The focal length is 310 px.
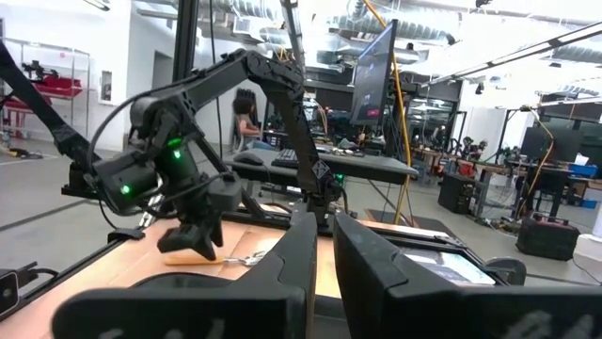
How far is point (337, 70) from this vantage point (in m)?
4.796

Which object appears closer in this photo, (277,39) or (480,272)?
(480,272)

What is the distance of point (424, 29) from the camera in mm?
4323

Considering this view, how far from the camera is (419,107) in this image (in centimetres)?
487.0

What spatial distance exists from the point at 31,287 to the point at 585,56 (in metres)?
5.765

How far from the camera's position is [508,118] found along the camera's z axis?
4.386 metres

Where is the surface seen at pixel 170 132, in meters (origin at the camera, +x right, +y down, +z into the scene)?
(-0.181, -0.054, 0.425)

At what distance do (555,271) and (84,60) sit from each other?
6.309 metres

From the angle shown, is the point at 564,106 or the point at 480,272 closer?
the point at 480,272

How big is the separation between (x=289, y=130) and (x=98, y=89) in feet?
17.017

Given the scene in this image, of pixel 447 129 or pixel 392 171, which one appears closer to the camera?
pixel 392 171

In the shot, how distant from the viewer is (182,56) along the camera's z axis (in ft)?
2.221

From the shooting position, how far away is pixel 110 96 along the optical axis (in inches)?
184.79

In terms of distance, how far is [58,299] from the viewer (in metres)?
0.377

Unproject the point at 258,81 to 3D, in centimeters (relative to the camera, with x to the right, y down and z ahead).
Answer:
(-7.7, -16.3, 55.7)

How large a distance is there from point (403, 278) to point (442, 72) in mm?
5382

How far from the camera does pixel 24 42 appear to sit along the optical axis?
4288 millimetres

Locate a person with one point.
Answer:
(247, 123)
